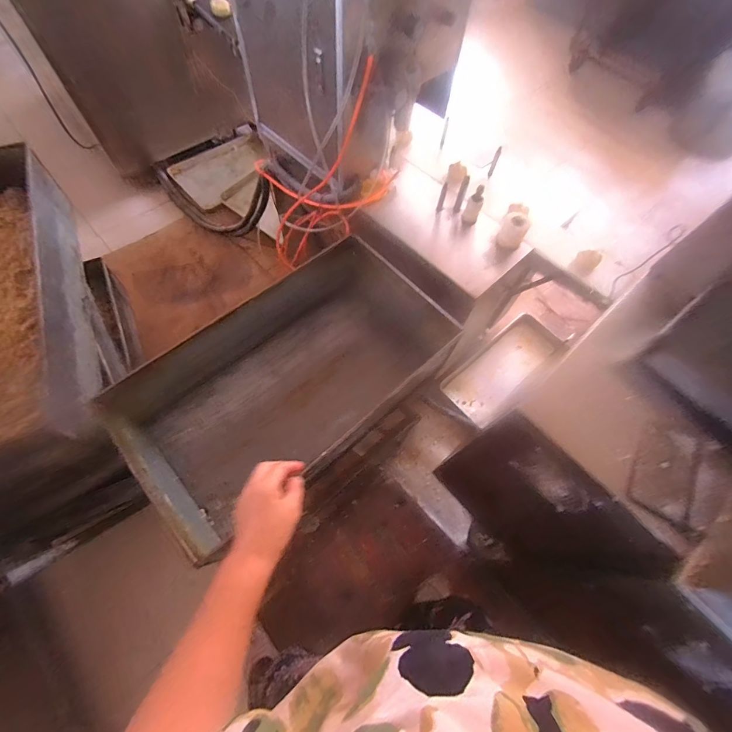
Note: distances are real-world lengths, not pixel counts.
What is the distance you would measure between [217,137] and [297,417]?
6.972ft

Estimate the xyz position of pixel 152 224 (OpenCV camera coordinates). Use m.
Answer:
(-1.366, -0.903, 2.284)

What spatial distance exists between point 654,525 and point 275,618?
3.572 feet

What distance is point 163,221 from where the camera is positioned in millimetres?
2288

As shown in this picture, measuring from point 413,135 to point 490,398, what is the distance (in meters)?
1.141

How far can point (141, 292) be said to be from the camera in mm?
1869

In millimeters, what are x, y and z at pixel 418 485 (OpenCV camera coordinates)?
(215, 491, 1466)

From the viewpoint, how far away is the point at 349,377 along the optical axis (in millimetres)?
1197

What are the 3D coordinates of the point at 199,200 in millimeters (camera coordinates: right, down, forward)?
(-1078, -1070, 2306)

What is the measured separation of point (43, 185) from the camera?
1.040 meters

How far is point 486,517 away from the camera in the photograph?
1051mm

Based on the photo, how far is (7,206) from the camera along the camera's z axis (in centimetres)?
100.9

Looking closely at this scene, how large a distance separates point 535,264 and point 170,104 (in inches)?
89.45

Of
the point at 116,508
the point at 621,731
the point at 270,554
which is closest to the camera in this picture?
the point at 621,731

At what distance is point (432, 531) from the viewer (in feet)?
4.137

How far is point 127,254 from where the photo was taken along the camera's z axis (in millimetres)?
2093

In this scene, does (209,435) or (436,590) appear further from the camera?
(436,590)

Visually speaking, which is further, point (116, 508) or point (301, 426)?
point (116, 508)

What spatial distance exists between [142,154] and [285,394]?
194.0 cm

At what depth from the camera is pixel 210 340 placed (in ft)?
3.366

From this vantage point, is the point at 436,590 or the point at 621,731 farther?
the point at 436,590

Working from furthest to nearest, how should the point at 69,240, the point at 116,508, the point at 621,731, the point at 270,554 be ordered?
the point at 116,508 > the point at 69,240 > the point at 270,554 > the point at 621,731

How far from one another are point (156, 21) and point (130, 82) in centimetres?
33.0
